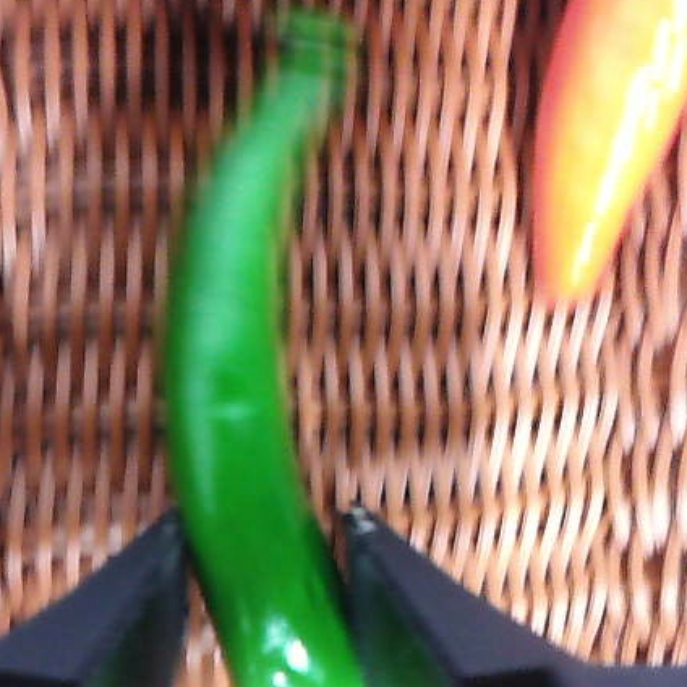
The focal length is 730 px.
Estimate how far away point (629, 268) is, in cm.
15.8
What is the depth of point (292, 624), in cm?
11.0
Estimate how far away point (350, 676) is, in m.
0.110
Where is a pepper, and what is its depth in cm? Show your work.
Pixel: (632, 46)
Opposite edges: (541, 100), (665, 153)
Apparent size = √((665 - 541)² + (153 - 100)²) = 135 px
Actual size ≈ 2.5 cm
Depth = focal length · actual size / apparent size = 730 · 2.5 / 135 = 13.5 cm
